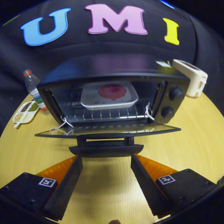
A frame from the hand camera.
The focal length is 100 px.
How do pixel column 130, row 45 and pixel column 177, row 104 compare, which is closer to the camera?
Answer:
Looks like pixel column 177, row 104.
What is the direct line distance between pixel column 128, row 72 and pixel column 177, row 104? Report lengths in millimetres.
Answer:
Approximately 144 millimetres.
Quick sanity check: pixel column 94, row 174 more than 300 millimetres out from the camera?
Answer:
Nope.
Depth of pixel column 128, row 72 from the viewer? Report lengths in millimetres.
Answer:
About 159 millimetres from the camera.
